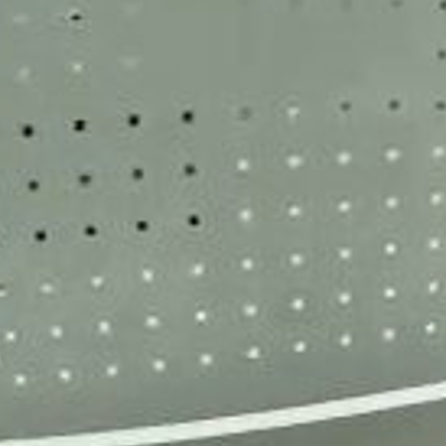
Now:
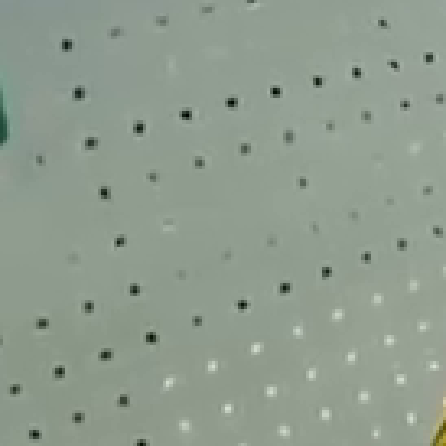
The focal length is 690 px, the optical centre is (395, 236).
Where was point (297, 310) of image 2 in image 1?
[442, 130]
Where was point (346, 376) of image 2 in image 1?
out of view
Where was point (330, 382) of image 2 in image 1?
out of view
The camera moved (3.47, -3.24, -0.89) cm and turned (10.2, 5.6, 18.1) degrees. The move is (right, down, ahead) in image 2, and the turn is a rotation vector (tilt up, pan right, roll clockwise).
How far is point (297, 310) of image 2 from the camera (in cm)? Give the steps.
Match in image 1: (442, 130)
Lens distortion: small
Without the rotation = (442, 130) rotated by (-10.2, -5.6, -18.1) degrees = (360, 253)
Parallax in x = 360 - 297 = 63 px
Pixels from centre = 360 - 395 = -35 px
Depth = (focal length · move right - pixels from centre · move ahead) / parallax = (690 · 3.47 - (-35) · (-0.89)) / 63 = (2394.3 - 31.15) / 63 = 2363.15 / 63 = 37.5 cm
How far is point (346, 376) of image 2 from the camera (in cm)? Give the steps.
Match in image 1: out of view, so can't triangulate
Depth by eye ≈ 39.0 cm
